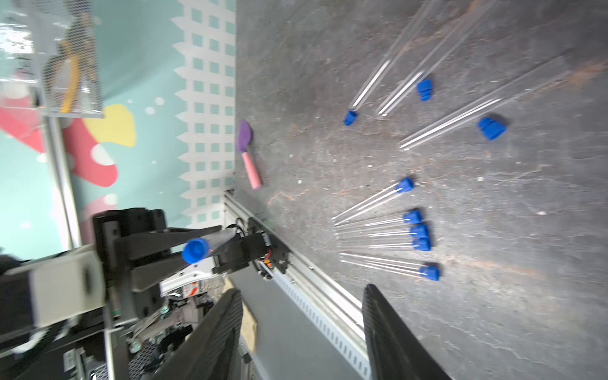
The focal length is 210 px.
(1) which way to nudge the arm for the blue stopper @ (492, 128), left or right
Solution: right
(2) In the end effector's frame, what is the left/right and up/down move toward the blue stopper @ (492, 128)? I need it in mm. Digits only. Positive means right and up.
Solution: (191, 39)
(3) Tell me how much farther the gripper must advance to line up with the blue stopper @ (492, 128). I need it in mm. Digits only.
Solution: 151
